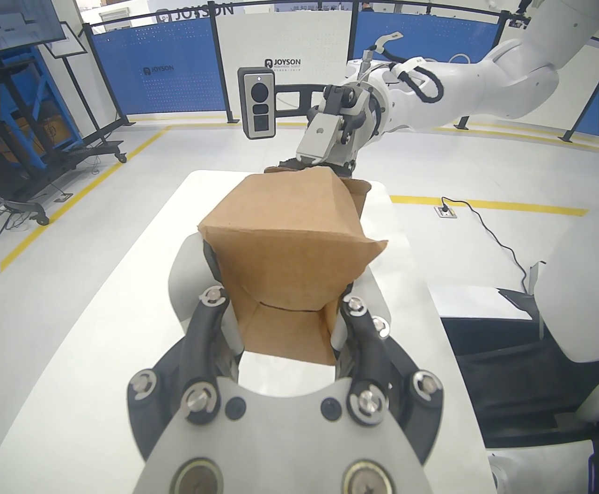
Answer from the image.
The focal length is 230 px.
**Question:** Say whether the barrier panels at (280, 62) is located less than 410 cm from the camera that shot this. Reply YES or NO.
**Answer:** YES

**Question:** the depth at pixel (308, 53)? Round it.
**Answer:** Pixel (308, 53) sits about 231 cm away.

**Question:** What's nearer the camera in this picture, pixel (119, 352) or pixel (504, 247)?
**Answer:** Pixel (119, 352) is closer to the camera.

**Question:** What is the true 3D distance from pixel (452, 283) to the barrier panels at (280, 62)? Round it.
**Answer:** The distance is about 276 cm.

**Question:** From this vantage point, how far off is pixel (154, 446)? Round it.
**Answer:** Approximately 5 cm.

